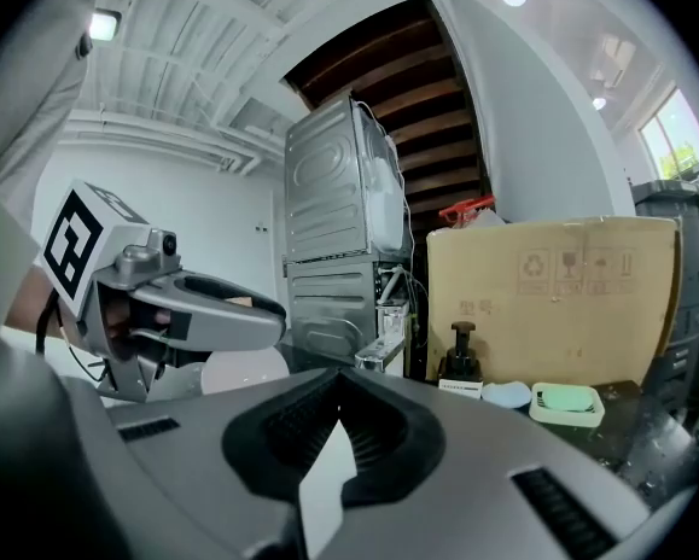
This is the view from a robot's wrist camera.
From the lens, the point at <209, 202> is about 1.715 metres away.
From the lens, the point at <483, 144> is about 1.185 metres away.
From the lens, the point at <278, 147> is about 1.731 metres away.
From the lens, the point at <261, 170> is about 2.235 metres away.
